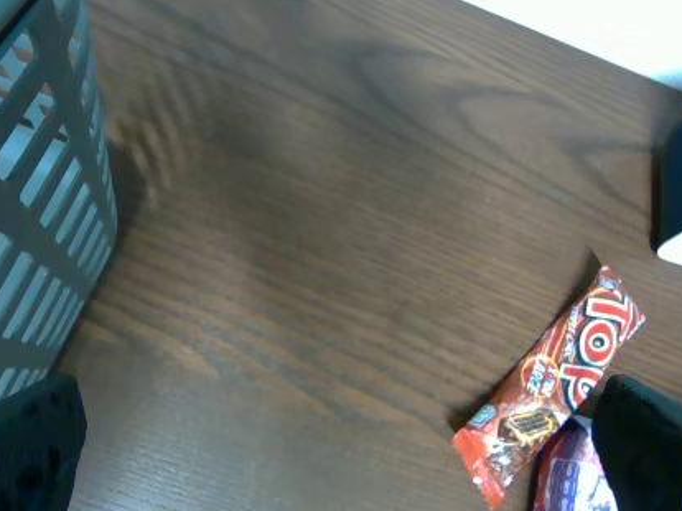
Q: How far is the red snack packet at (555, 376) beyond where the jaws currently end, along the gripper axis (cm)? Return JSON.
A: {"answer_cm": 19.5}
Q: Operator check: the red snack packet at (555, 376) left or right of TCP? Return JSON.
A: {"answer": "right"}
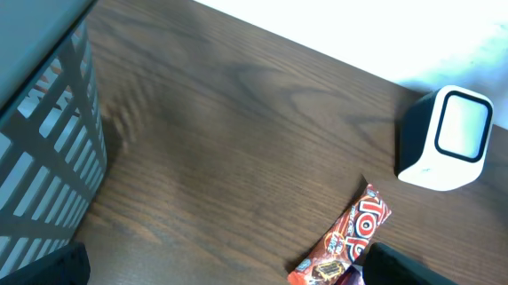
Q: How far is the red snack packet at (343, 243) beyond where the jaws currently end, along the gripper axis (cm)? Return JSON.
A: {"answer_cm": 19.5}
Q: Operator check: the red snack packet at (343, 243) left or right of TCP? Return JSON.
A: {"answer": "right"}
